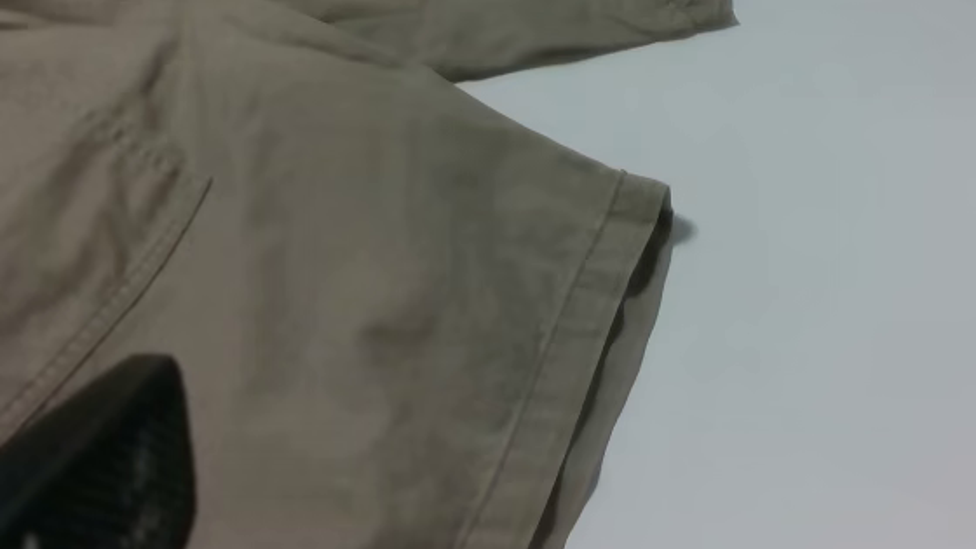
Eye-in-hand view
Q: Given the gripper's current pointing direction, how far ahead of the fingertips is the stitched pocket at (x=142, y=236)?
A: It's 27.8 cm.
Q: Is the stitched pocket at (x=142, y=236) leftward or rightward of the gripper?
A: Left, as far as I can tell.
